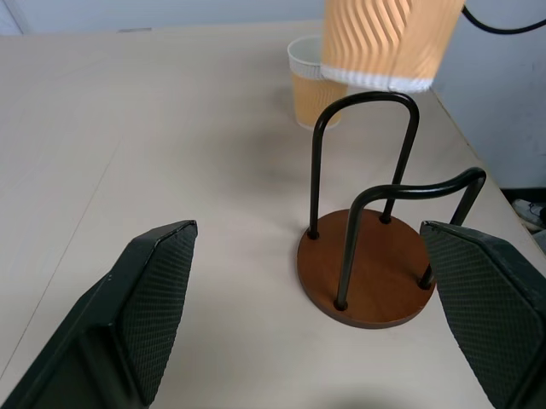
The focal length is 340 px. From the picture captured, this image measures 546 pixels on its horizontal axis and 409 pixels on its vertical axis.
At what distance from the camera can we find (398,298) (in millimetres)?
235

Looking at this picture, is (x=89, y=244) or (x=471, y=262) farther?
(x=89, y=244)

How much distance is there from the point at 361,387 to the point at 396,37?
19.4cm

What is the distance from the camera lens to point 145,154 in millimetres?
373

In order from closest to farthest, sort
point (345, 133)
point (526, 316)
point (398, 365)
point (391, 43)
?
point (526, 316) < point (391, 43) < point (398, 365) < point (345, 133)

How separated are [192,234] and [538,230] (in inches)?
49.11

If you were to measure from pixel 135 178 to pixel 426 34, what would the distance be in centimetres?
29.9

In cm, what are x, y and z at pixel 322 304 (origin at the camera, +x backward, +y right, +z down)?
(-23.6, 3.4, 6.9)

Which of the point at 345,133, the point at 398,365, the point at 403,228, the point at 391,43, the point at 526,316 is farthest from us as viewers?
the point at 345,133

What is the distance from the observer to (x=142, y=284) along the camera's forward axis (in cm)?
6.7

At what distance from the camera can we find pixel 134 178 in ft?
1.144

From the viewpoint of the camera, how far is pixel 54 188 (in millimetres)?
345

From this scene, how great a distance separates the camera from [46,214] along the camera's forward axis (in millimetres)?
321

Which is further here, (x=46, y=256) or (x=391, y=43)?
(x=46, y=256)

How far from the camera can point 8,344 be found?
237 mm

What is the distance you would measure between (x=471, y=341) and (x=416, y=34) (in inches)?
4.78

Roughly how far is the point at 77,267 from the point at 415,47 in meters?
0.289

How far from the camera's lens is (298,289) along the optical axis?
0.830 feet

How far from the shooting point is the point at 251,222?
0.298m

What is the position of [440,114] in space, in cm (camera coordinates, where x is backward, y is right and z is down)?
(-39.3, 19.8, -11.0)

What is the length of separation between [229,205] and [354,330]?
6.05 inches

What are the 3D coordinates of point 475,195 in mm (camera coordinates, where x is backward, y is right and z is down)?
(-163, 99, -6)
